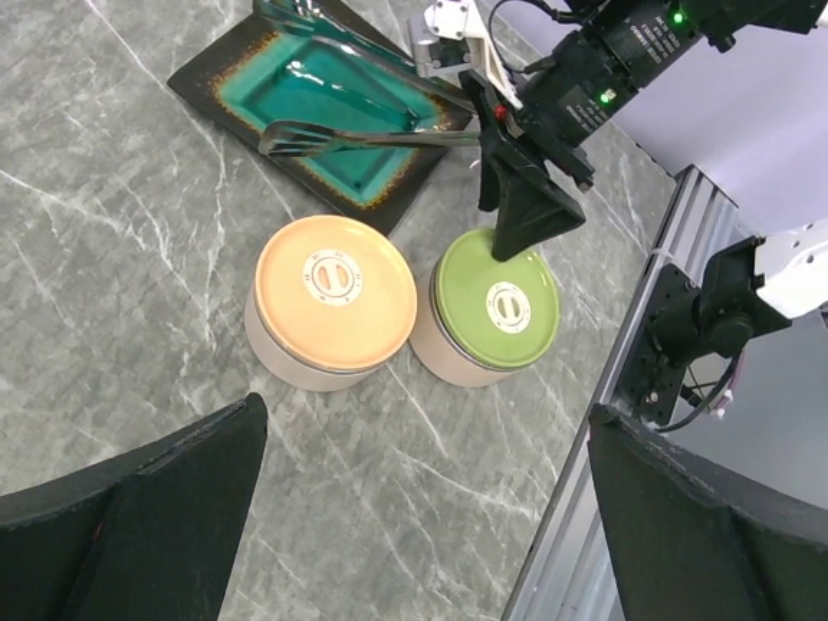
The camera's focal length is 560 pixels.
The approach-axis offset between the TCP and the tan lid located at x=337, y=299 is 0.192 m.
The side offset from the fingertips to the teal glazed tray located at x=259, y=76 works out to 0.163 m left.
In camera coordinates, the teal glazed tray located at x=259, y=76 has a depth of 0.483 m.
